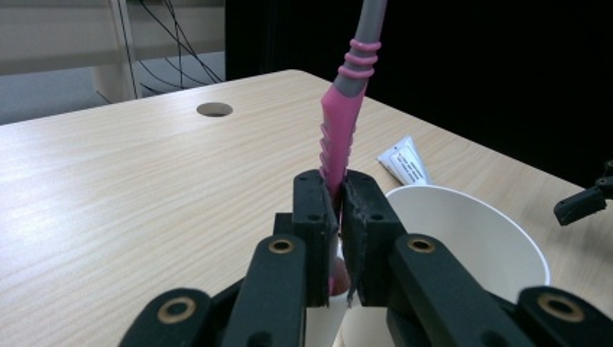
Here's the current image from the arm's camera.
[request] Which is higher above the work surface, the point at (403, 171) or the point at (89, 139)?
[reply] the point at (403, 171)
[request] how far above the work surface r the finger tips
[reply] 125 millimetres
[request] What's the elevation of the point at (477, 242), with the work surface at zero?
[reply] 79 millimetres
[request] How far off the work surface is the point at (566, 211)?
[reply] 35 millimetres
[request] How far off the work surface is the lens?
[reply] 194 millimetres
